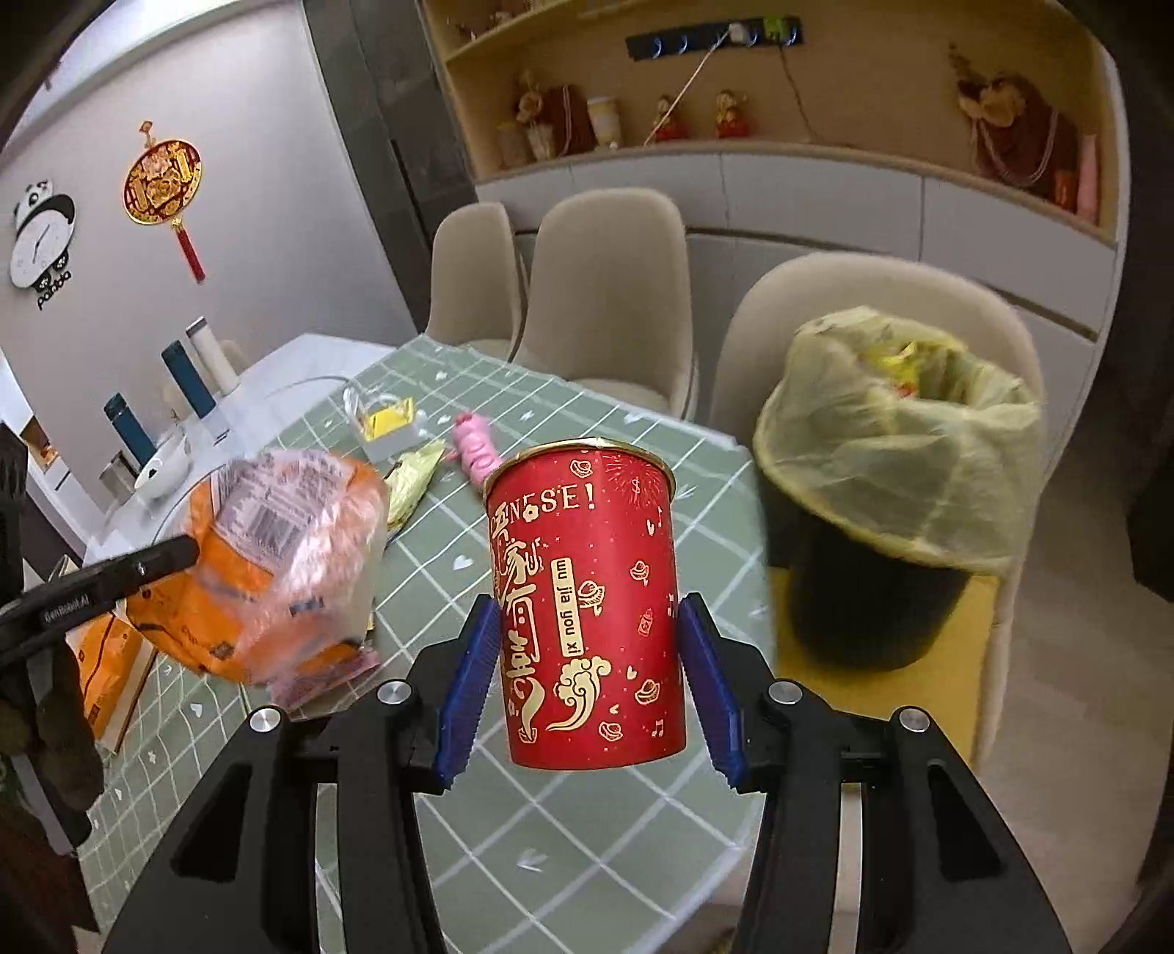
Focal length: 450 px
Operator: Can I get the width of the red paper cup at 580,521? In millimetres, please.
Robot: 45 millimetres.
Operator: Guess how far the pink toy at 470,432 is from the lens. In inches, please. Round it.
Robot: 16 inches.
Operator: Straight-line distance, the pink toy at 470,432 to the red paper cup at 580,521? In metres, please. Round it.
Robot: 0.31 metres.
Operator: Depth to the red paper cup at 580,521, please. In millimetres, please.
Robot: 111 millimetres.
